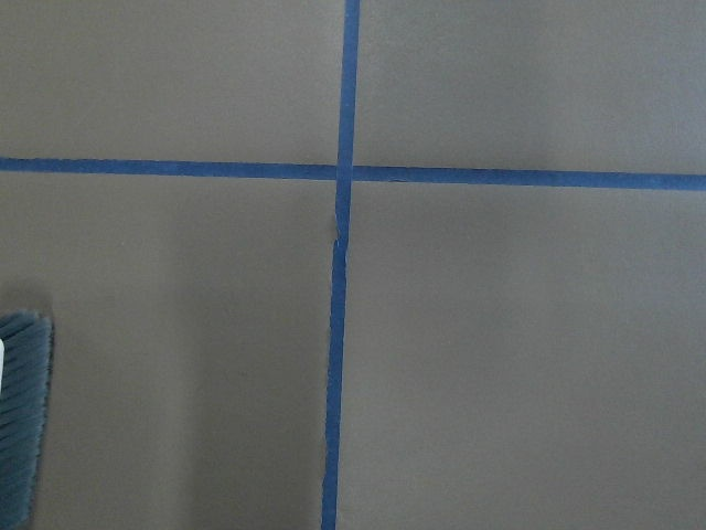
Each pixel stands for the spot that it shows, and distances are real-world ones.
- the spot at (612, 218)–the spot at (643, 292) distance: 52 mm
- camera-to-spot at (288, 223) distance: 347 mm
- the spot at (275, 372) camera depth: 346 mm
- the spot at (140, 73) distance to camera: 356 mm
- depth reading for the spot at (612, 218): 331 mm
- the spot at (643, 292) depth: 329 mm
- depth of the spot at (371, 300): 342 mm
